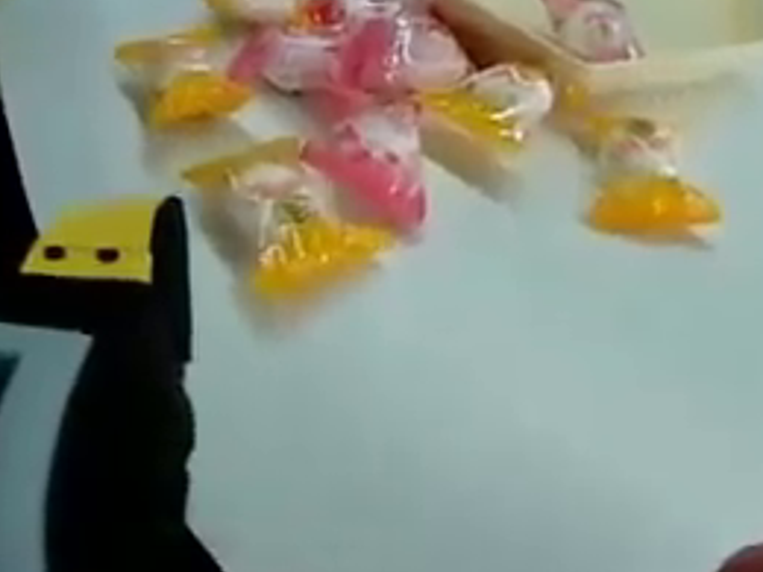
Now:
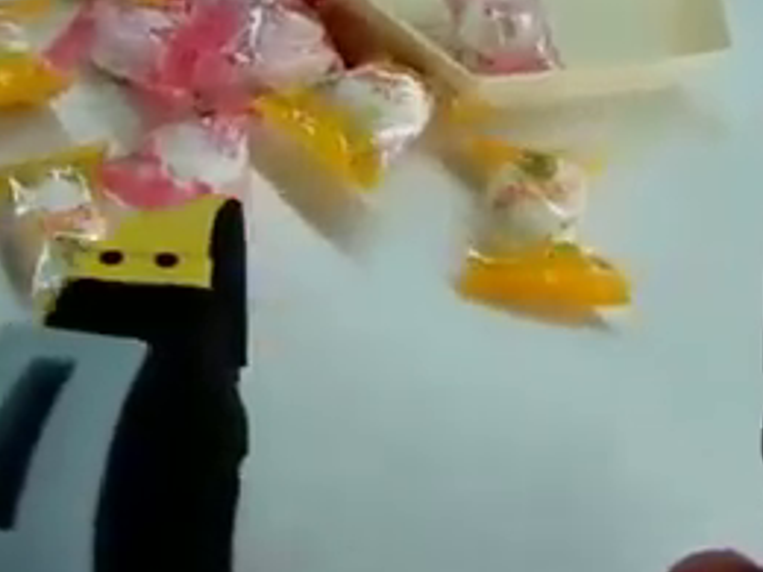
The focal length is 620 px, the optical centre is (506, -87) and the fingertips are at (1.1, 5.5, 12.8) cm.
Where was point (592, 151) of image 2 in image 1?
[677, 121]
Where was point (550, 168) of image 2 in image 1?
[650, 128]
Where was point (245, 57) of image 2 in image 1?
[402, 63]
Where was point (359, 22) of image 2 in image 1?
[484, 34]
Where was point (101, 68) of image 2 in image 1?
[272, 83]
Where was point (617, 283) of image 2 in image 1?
[710, 206]
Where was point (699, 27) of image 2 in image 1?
[752, 24]
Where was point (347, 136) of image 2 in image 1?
[493, 115]
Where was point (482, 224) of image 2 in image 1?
[601, 172]
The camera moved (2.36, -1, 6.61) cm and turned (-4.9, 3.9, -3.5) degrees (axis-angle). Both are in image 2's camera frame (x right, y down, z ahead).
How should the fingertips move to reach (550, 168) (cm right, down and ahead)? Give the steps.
Same point in image 1: (650, 128)
Lens distortion: significant, but it mostly cancels in the depth
Without the rotation = (650, 128) rotated by (4.9, -3.9, 3.5) degrees = (592, 75)
Shift in y = 75 − 168 = -93 px
Pixels from centre = 75 − (-87) = 162 px
Depth = (focal length × move down − pixels from centre × move ahead) / shift = (620 × (-1) − 162 × 6.61) / (-93) = (-620 − 1070.82) / (-93) = -1690.82 / (-93) = 18.2 cm
Right of the camera ≈ 1.4 cm
Down from the camera ≈ 8.0 cm
From the fingertips = (right, down, depth) − fingertips = (1.4, 8.0, 18.2) − (1.1, 5.5, 12.8) = (0.3, 2.5, 5.4) cm
Between the fingers? no
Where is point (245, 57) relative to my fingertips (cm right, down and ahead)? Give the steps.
Same point in image 1: (402, 63)
Lens distortion: too large to triangulate
Estimated depth ≈ 19.4 cm
Right of the camera ≈ -8.9 cm
Down from the camera ≈ 4.9 cm
From the fingertips = (right, down, depth) − fingertips = (-8.9, 4.9, 19.4) − (1.1, 5.5, 12.8) = (-10.0, -0.6, 6.6) cm
Between the fingers? no
